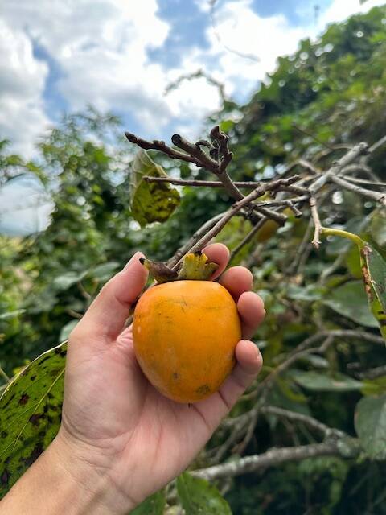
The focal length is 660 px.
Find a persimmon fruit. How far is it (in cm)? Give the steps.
Location: (186, 338)
Endpoints: (186, 401), (187, 280)
Apparent size = √((187 − 186)² + (401 − 280)²) = 121 px
Actual size ≈ 7.2 cm
Distance = focal length × actual size ÷ apparent size = 660 × 7.2 ÷ 121 = 39.3 cm
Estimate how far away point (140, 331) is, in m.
0.398
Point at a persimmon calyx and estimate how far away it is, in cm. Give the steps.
Location: (185, 271)
Endpoints: (149, 270), (218, 266)
Apparent size = √((218 − 149)² + (270 − 266)²) = 69 px
Actual size ≈ 4.3 cm
Distance = focal length × actual size ÷ apparent size = 660 × 4.3 ÷ 69 = 41.1 cm
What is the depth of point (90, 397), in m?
0.445
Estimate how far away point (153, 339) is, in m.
0.389
